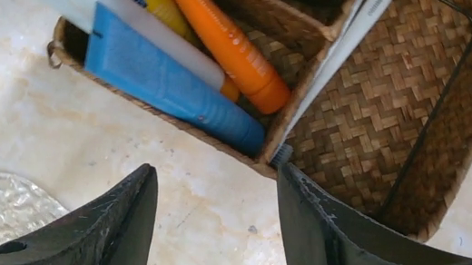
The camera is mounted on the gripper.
Prompt: If a cursor that belongs on the blue tube at (126,60) sat on the yellow-to-orange tube at (251,73) instead, which way would it be off, left or right?
A) right
B) left
Response: A

Prompt: For someone standing behind the camera and facing the same way, is the blue tube at (126,60) to their right or left of the yellow-to-orange tube at (251,73)?
A) right
B) left
Response: B

